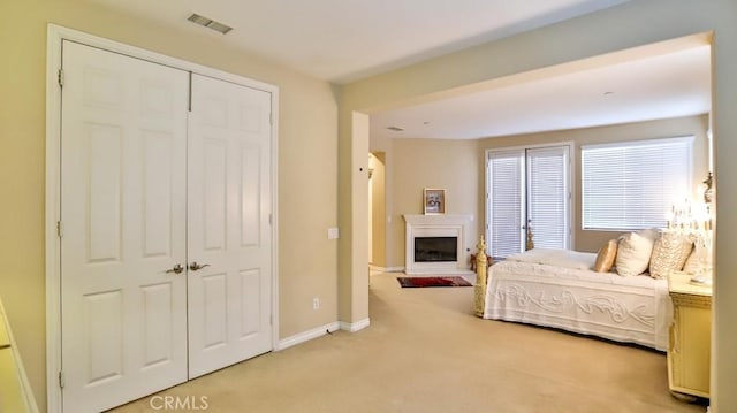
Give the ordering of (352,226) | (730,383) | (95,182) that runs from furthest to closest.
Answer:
(352,226) → (95,182) → (730,383)

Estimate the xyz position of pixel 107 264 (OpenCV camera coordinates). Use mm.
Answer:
(-1769, 390, 2600)

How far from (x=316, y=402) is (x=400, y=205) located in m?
5.54

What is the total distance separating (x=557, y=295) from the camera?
4.21 meters

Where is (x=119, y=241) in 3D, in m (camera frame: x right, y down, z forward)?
(-1.72, 0.24, 2.65)

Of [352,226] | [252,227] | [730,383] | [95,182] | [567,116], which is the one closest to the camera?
[730,383]

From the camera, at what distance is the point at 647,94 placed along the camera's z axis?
4684mm

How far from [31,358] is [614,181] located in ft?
25.1

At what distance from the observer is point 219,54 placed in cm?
321

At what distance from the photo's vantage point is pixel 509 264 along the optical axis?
470 centimetres

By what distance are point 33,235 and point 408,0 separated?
2.75m

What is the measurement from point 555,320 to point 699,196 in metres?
3.44

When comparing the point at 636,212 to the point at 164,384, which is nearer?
the point at 164,384

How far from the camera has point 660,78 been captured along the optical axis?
4.09 m

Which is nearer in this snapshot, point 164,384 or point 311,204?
point 164,384

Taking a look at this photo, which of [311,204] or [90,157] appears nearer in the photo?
[90,157]

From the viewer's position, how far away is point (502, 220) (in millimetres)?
7770

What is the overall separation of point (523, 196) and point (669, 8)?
5.41 meters

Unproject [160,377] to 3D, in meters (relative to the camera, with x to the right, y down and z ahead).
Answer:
(-1.55, 1.28, 2.85)

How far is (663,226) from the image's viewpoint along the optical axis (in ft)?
20.1

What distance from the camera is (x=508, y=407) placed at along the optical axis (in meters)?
2.60

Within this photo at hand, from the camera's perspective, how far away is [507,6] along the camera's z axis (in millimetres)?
2564

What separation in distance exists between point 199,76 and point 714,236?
145 inches
